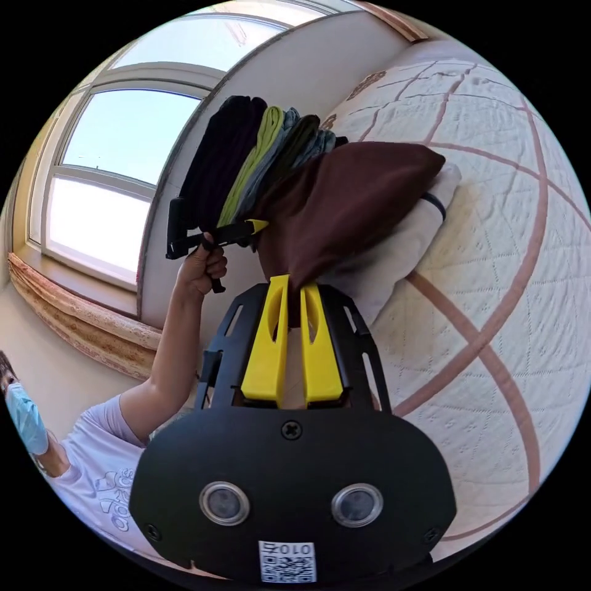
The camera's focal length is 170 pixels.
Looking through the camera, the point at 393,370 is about 5.6 in away.
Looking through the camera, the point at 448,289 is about 4.6 in away.
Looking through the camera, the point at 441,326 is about 4.6 in away.
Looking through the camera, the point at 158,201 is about 21.2 in away.
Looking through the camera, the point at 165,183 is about 20.0 in away.
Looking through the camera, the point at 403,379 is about 5.4 in away.
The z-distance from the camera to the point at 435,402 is 4.3 in.
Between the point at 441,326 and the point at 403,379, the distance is 2.4 in.
